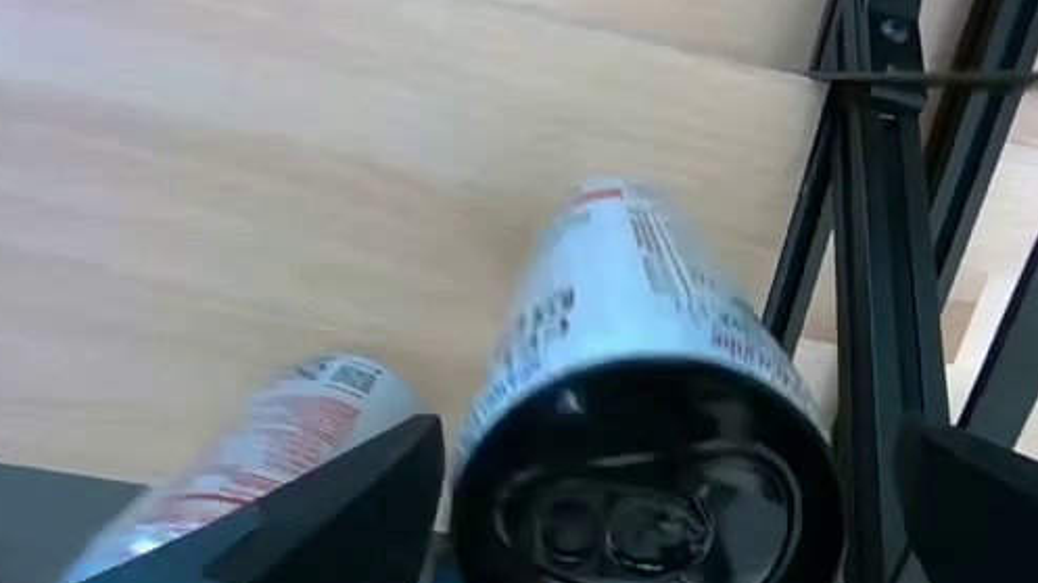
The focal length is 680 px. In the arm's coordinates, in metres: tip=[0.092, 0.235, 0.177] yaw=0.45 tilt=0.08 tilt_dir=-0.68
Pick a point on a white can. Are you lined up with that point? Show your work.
White can: at (642, 483)
Spot straight below the gripper: (678, 454)
Gap right in the image ≈ -0.006 m
Gap up in the image ≈ 0.003 m
Image right, in the arm's axes = (cos(yaw), sin(yaw)) = (cos(0.45), sin(0.45)) = (0.900, 0.435)
Image up, in the arm's axes = (-sin(yaw), cos(yaw)) = (-0.435, 0.900)
Move = gap right × image right + gap up × image up = -0.006 × (0.900, 0.435) + 0.003 × (-0.435, 0.900) = (-0.007, 0.000) m
Goal = tip + move = (0.092, 0.235) + (-0.007, 0.000) = (0.085, 0.235) m
Distance to move = √((-0.007)² + 0.000²) = 0.007 m
Lined up (within 0.02 m)? 0.007 < 0.02, so yes
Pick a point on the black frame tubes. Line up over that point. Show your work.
Black frame tubes: at (869, 339)
Spot straight below the gripper: (678, 454)
Gap right in the image ≈ 0.060 m
Gap up in the image ≈ -0.013 m (measured parallel to the ground, though from here the point appears above the landing spot)
Image right, in the arm's axes = (cos(yaw), sin(yaw)) = (cos(0.45), sin(0.45)) = (0.900, 0.435)
Image up, in the arm's axes = (-sin(yaw), cos(yaw)) = (-0.435, 0.900)
Move = gap right × image right + gap up × image up = 0.060 × (0.900, 0.435) + (-0.013) × (-0.435, 0.900) = (0.060, 0.014) m
Goal = tip + move = (0.092, 0.235) + (0.060, 0.014) = (0.152, 0.249) m
Distance to move = √(0.060² + 0.014²) = 0.062 m
Lined up before moving (within 0.02 m)? 0.062 ≥ 0.02, so no
